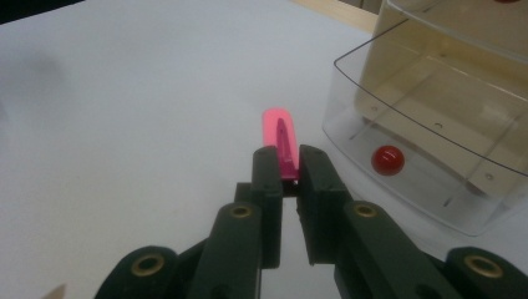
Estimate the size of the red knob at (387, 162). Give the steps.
Real span: about 1.6 cm
Endpoints: (387, 146), (387, 175)
Apparent span = 175 - 146 = 29 px
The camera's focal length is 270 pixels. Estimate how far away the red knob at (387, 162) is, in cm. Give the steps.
Depth = focal length * real span / apparent span = 270 * 1.6 / 29 = 14.9 cm
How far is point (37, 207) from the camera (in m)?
0.203
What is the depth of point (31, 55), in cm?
33.0
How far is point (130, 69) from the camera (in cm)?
30.8
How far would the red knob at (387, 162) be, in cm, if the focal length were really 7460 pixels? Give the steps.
Depth = focal length * real span / apparent span = 7460 * 1.6 / 29 = 411.6 cm
